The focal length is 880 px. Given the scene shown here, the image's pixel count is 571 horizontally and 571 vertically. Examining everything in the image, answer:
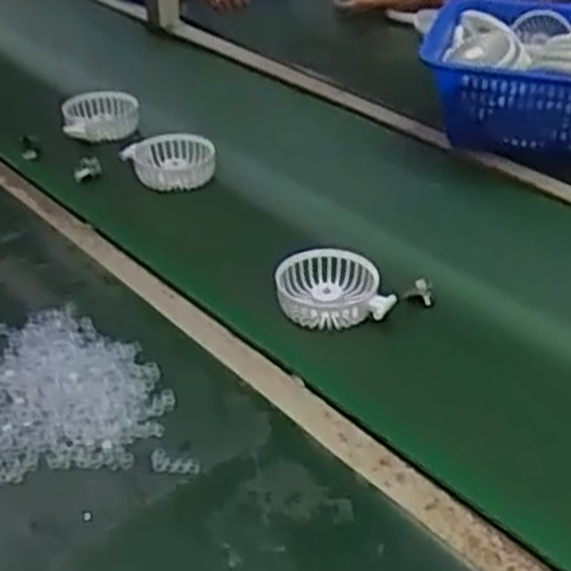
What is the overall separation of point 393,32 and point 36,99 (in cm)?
51.3

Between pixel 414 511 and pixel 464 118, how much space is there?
557 mm

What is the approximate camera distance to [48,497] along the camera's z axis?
60.4cm

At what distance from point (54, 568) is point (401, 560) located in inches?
8.59

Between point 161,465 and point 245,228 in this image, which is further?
point 245,228

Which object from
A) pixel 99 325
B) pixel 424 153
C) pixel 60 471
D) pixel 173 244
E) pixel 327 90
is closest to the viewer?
pixel 60 471

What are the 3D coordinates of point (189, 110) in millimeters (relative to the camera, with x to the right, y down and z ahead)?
(-126, -232, 1178)

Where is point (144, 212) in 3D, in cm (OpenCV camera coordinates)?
(-14.9, -7.7, 94.2)

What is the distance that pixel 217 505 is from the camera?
0.593 m

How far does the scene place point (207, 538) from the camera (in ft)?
1.875

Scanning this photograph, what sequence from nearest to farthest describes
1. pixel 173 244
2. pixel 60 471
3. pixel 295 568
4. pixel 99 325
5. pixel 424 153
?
1. pixel 295 568
2. pixel 60 471
3. pixel 99 325
4. pixel 173 244
5. pixel 424 153

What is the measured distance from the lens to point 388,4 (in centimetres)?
135.1

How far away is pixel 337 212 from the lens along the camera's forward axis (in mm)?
994

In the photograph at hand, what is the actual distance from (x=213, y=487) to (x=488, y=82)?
558mm

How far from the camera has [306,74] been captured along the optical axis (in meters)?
1.163

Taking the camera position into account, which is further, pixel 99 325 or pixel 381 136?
pixel 381 136

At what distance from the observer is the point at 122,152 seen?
0.969 m

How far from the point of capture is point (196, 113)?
3.846ft

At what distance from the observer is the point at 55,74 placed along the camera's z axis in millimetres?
1213

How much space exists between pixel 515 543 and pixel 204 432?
233 millimetres

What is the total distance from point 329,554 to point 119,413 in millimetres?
194

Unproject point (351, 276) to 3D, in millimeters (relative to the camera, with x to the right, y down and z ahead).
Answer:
(60, -8, 796)
